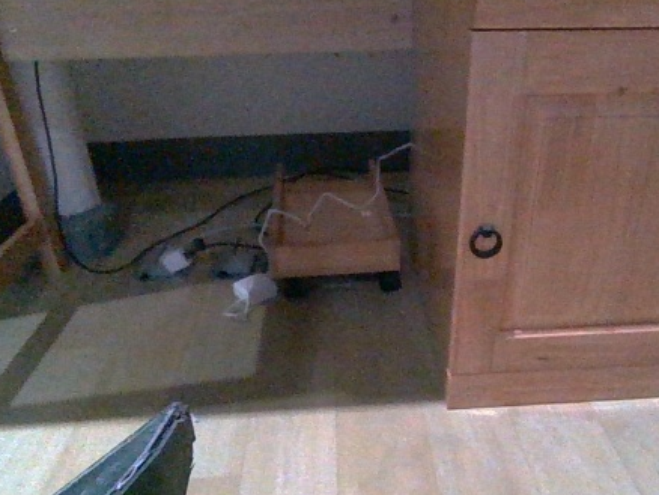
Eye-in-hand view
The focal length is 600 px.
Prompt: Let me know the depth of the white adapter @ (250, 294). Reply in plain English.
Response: The scene depth at the white adapter @ (250, 294) is 117.4cm.

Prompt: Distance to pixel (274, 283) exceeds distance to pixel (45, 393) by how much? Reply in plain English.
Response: The offset in depth of pixel (274, 283) relative to pixel (45, 393) is 21.6cm.

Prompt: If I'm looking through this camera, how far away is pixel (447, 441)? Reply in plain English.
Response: Pixel (447, 441) has a depth from the camera of 82.0cm.

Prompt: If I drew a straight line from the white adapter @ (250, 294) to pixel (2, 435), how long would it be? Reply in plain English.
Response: In the real scene, the white adapter @ (250, 294) and pixel (2, 435) are separated by 46.6cm, point to point.

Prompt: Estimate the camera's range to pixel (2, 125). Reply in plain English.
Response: Pixel (2, 125) lies at roughly 121.2cm from the camera.

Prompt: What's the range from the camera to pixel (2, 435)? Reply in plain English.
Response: Pixel (2, 435) lies at roughly 90.5cm from the camera.

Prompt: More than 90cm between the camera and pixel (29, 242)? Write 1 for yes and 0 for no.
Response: 1

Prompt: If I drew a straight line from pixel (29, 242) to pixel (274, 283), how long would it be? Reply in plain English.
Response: The segment joining pixel (29, 242) and pixel (274, 283) has a length of 52.1cm.

